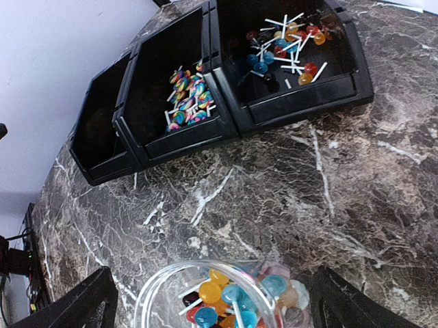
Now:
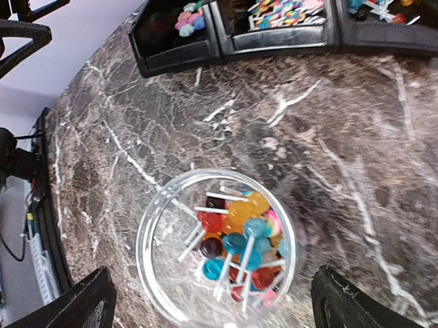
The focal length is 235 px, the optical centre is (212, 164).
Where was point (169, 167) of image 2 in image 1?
[125, 268]
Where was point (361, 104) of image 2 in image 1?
[273, 187]
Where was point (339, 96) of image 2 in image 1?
[251, 183]
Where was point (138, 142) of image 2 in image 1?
[100, 244]
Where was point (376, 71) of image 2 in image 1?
[290, 141]
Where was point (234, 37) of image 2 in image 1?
[146, 146]
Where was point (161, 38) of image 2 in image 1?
[101, 143]
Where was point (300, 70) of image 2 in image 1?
[214, 161]
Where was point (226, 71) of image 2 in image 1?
[155, 171]
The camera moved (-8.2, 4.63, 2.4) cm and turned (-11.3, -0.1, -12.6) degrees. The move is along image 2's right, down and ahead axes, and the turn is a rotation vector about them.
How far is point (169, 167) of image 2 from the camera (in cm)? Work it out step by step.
In image 1: (125, 268)
Lens distortion: too large to triangulate
Depth ~ 25.5 cm
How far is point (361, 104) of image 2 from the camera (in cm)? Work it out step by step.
In image 1: (273, 187)
Lens distortion: too large to triangulate
Depth ~ 18.0 cm
